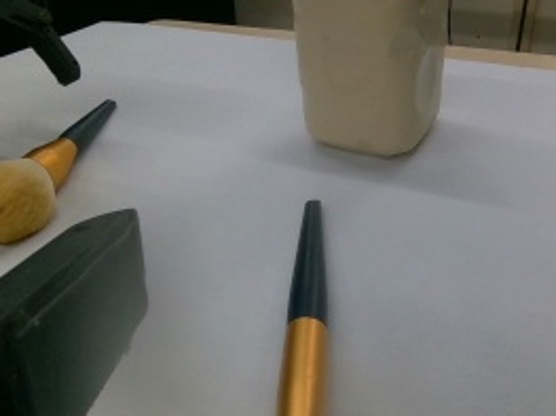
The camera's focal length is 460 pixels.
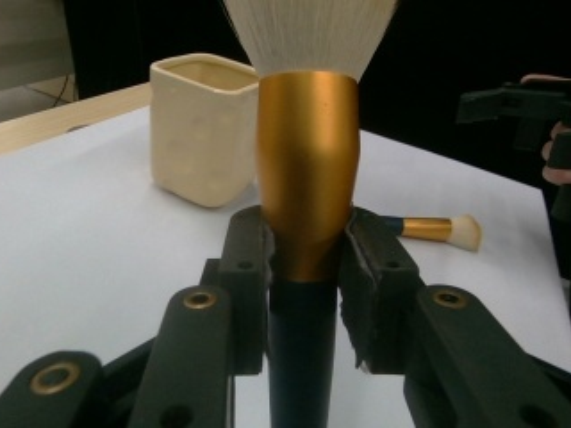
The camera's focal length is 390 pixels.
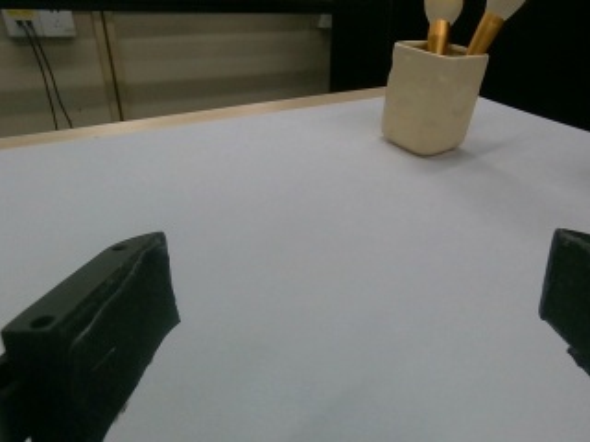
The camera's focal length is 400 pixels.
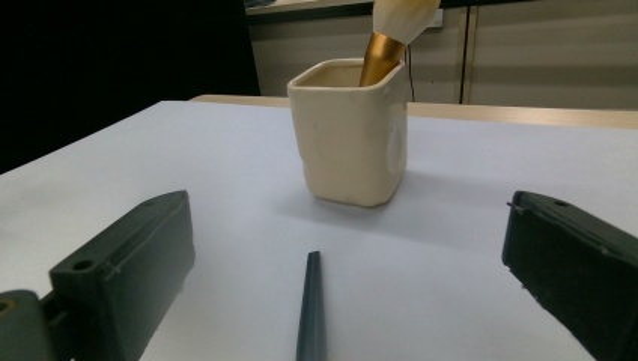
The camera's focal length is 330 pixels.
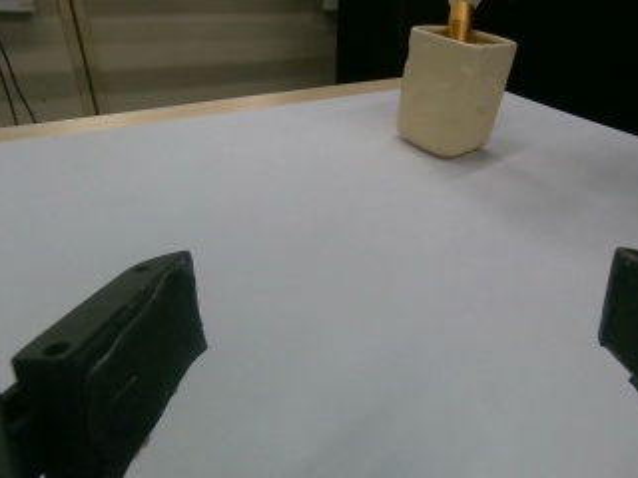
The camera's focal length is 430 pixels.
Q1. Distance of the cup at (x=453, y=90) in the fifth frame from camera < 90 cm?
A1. Yes

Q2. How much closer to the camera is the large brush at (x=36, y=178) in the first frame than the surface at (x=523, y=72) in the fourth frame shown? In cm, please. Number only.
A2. 102.1

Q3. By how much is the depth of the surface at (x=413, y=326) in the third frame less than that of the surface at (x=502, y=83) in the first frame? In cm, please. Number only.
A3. 14.2

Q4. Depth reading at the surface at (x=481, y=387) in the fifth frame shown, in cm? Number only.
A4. 20.4

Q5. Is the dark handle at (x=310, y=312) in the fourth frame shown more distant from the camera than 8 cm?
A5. Yes

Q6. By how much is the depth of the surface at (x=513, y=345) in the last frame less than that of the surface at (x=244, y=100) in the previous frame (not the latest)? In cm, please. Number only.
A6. 45.2

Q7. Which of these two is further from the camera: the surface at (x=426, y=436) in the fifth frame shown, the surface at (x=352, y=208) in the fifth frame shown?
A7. surface at (x=352, y=208) in the fifth frame shown

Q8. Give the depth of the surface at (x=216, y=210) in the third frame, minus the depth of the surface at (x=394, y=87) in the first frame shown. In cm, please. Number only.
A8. 6.5

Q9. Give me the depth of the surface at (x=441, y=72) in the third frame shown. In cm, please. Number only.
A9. 39.0

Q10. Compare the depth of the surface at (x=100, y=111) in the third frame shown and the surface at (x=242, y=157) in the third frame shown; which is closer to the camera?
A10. surface at (x=242, y=157) in the third frame shown

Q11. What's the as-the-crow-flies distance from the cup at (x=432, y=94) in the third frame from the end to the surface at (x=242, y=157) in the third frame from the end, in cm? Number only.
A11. 20.6

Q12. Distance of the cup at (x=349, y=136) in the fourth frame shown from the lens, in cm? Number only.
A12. 24.5

